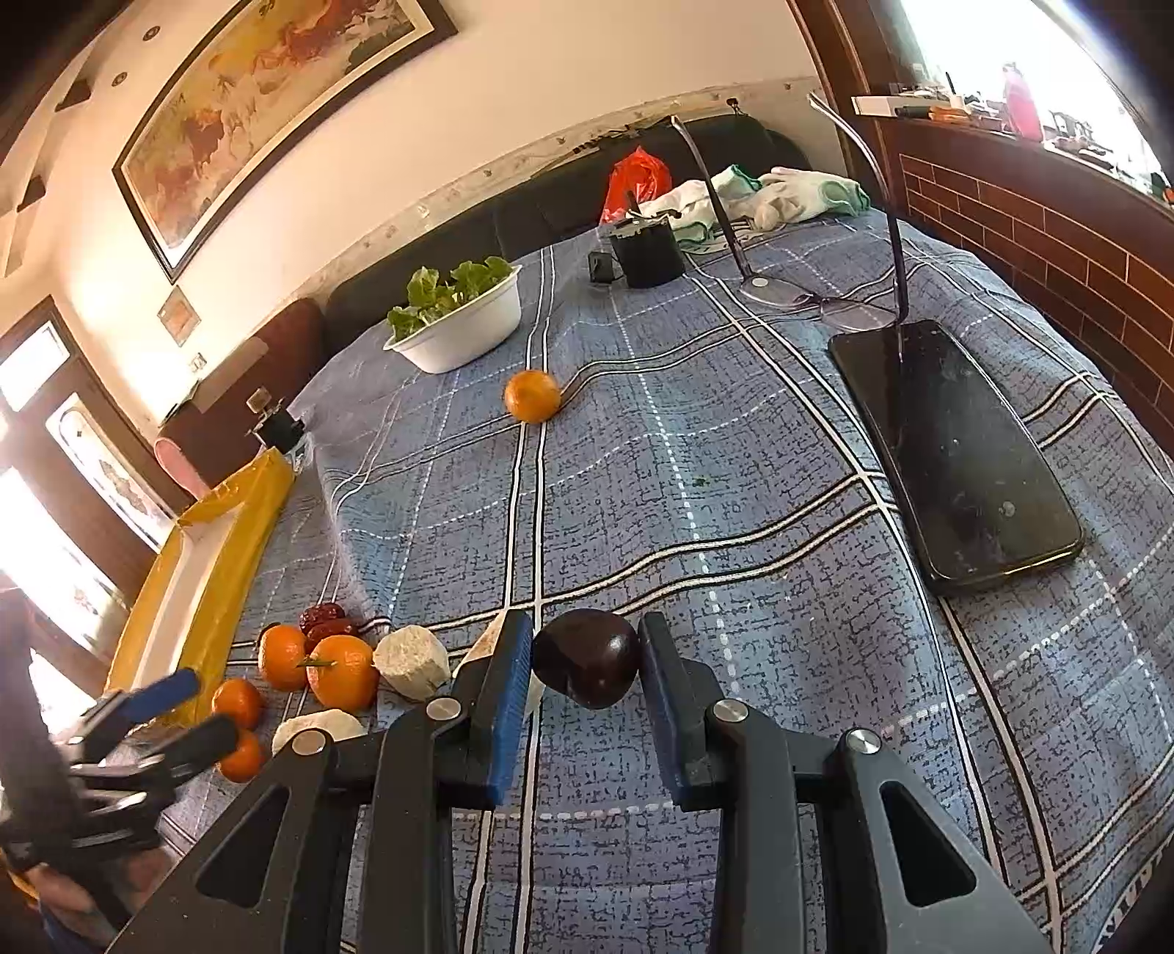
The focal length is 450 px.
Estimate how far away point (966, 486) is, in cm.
12.3
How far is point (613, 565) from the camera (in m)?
0.180
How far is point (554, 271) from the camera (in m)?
0.500
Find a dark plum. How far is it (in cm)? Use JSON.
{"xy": [587, 664], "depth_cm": 11.0}
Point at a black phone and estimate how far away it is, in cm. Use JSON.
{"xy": [954, 456], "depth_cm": 13.3}
